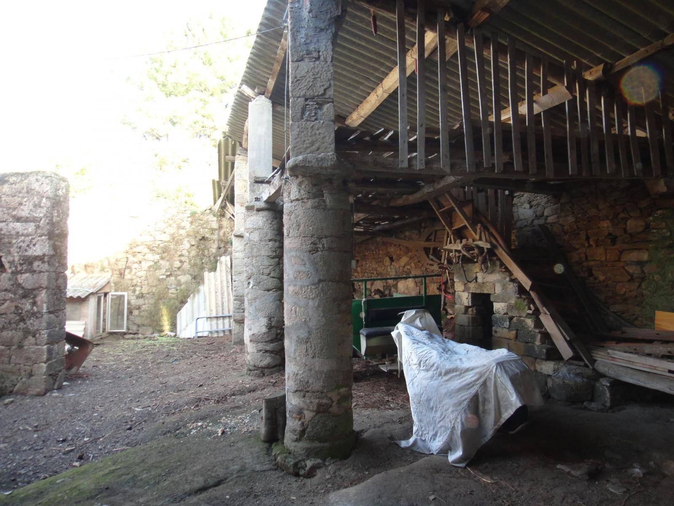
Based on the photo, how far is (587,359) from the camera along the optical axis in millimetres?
5191

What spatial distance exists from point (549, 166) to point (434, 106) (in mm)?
2056

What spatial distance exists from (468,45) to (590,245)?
3.61 meters

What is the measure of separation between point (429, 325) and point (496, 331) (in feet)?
5.70

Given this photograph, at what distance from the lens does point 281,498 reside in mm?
3119

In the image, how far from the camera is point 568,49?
4.57m

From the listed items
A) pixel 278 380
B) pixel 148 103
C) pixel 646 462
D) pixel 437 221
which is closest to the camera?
pixel 646 462

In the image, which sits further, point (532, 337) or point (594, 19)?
point (532, 337)

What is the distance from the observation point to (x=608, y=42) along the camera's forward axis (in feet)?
13.9

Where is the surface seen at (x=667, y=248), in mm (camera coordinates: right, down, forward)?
(4292, -57, 5160)

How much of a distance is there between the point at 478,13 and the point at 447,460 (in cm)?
437

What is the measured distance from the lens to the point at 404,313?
5.38m

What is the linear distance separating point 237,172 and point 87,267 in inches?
211

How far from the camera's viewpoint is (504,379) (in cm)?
350

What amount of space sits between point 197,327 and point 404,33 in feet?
31.0

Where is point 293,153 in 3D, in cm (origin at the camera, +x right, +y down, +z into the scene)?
(-40, -91, 362)

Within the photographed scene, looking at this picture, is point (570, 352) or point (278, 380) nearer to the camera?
point (570, 352)

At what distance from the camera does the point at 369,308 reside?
6453 millimetres

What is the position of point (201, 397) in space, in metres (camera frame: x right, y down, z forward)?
(-2.00, 2.13, 5.86)

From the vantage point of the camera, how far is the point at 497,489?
3133 mm

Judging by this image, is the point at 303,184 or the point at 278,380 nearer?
the point at 303,184

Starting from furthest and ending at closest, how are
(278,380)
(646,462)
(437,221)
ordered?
(437,221) → (278,380) → (646,462)

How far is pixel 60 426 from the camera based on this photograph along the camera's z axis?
512 centimetres
